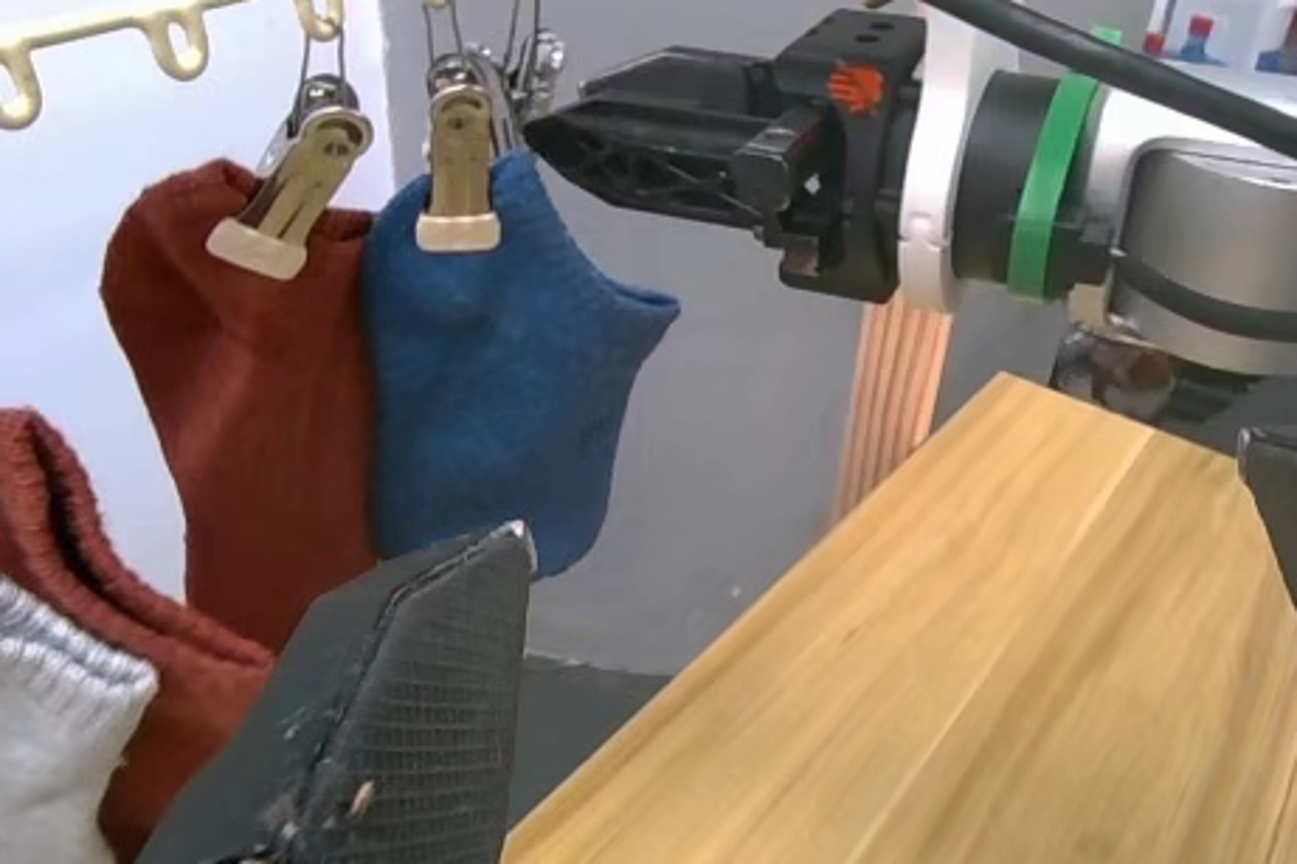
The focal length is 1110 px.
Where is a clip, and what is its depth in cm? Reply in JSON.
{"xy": [457, 220], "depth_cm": 25.2}
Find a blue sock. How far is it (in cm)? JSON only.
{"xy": [507, 353], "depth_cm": 28.9}
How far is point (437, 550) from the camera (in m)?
0.097
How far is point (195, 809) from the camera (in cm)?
6.5
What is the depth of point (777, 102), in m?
0.257
